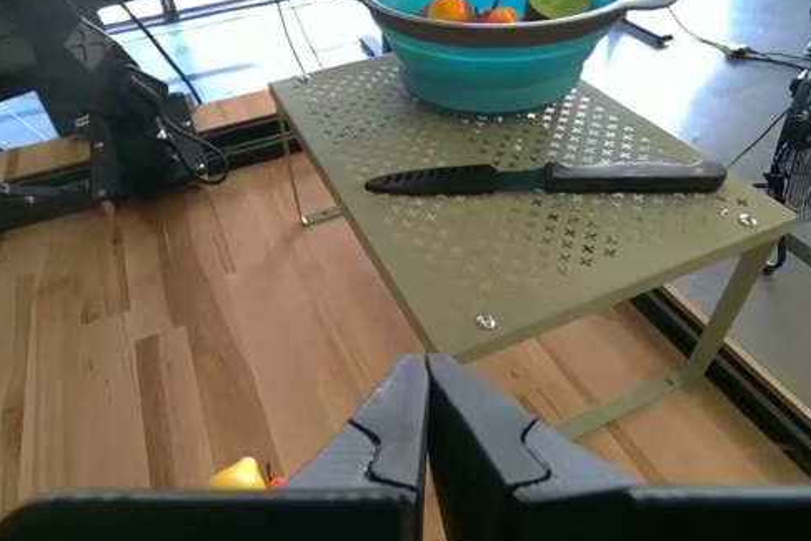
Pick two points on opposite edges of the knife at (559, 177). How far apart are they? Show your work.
Actual span ≈ 21.5 cm
Edges: (368, 180), (725, 176)
Apparent span = √((725 − 368)² + (180 − 176)²) = 357 px
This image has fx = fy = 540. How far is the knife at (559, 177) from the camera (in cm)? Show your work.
Distance = focal length × actual span ÷ apparent span = 540 × 21.5 ÷ 357 = 32.5 cm
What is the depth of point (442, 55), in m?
0.35
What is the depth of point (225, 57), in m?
2.91
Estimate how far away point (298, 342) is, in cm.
45.3
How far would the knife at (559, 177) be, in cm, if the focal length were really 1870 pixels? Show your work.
Distance = focal length × actual span ÷ apparent span = 1870 × 21.5 ÷ 357 = 112.6 cm
